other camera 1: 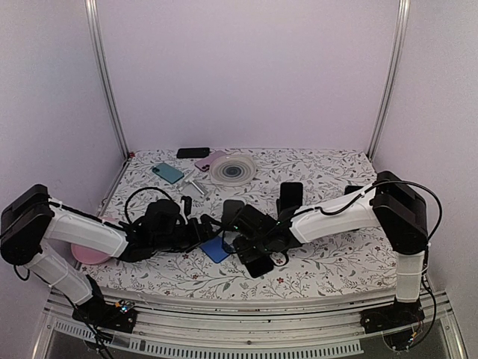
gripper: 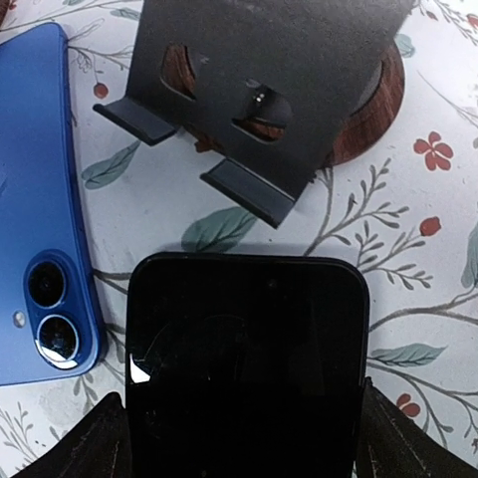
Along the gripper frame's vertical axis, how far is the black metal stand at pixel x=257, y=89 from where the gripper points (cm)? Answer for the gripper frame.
up 8.6 cm
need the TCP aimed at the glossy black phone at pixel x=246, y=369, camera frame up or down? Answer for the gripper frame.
up
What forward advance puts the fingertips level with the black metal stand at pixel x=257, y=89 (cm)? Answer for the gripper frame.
roughly 3.2 cm
